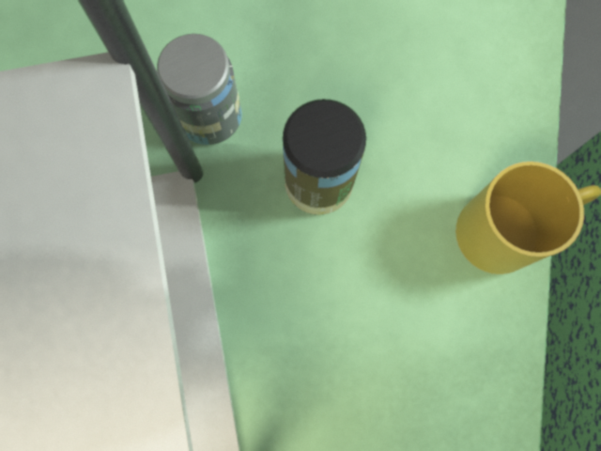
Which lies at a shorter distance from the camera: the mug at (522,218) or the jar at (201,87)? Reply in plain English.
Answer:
The nearer one is the jar.
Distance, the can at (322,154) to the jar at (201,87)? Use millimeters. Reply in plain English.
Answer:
118mm or so.
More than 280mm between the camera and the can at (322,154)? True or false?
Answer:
true
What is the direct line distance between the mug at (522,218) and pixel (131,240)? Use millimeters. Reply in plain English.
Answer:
approx 390mm
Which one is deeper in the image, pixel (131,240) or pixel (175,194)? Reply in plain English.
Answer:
Pixel (175,194) is the more distant one.
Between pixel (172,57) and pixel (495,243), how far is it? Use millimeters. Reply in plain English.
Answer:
~307mm
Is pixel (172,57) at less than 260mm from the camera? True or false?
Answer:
false
